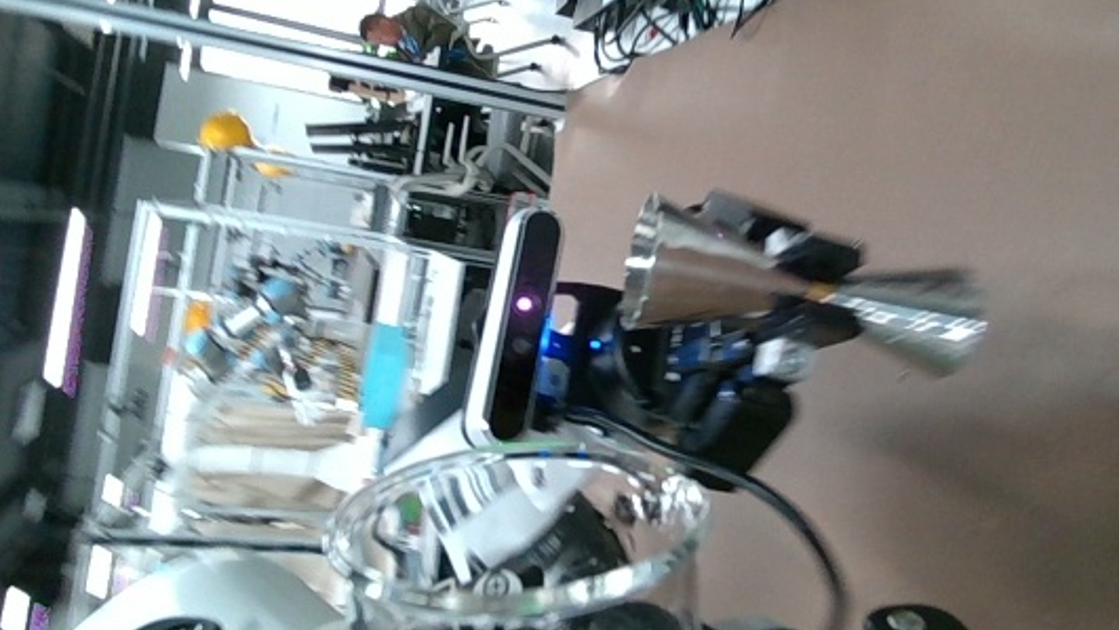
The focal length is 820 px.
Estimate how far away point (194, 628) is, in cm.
10.4
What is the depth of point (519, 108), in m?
1.437
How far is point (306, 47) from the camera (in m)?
1.336
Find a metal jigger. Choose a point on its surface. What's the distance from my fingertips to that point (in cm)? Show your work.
Where the fingertips would meet: at (559, 568), depth ~ 16.4 cm
Metal jigger: at (696, 272), depth ~ 27.0 cm
Forward = object depth - fingertip depth = 27.0 - 16.4 = 10.6 cm
Right of the fingertips ~ 3.8 cm
Down from the fingertips ~ -5.9 cm
Total distance = sqrt(forward**2 + right**2 + down**2) = sqrt(10.6**2 + 3.8**2 + (-5.9)**2) = 12.7 cm
